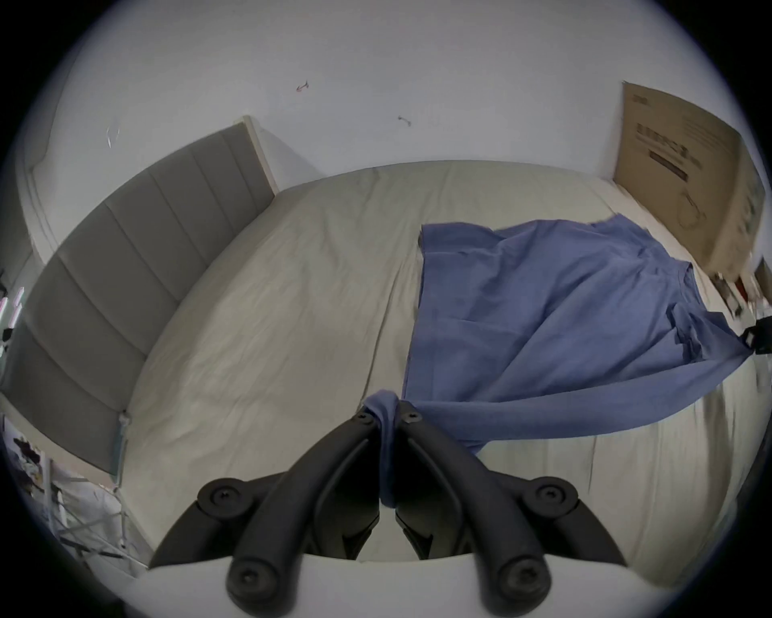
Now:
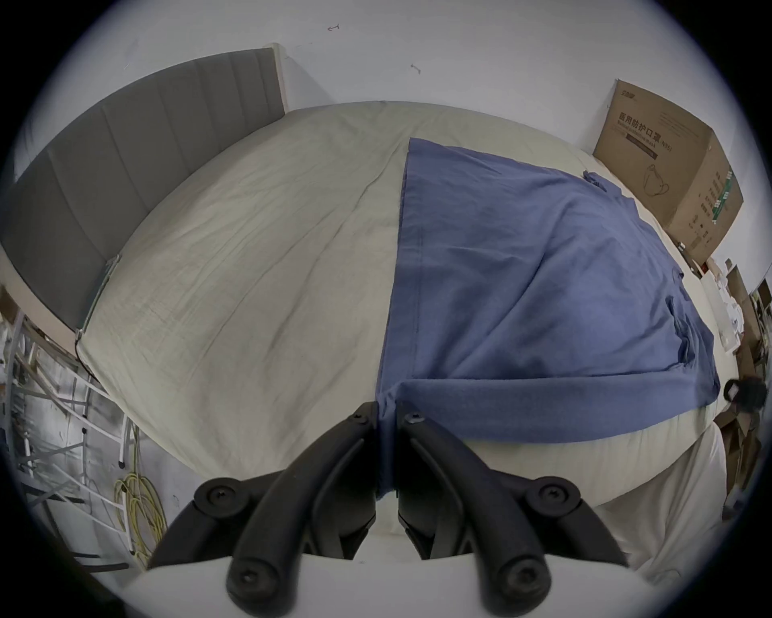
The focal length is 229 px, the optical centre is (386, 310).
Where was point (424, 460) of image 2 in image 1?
on the gripper
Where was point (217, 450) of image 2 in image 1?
out of view
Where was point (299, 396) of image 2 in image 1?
out of view
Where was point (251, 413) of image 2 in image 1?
out of view
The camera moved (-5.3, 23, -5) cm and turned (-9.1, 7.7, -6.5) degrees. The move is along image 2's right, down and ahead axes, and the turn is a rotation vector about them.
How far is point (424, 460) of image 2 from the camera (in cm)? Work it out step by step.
Match in image 1: it moves with the camera, so can't triangulate
Depth by eye ≈ 6.5 cm
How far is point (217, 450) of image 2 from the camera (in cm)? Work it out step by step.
Match in image 1: out of view, so can't triangulate
Depth by eye ≈ 10.5 cm
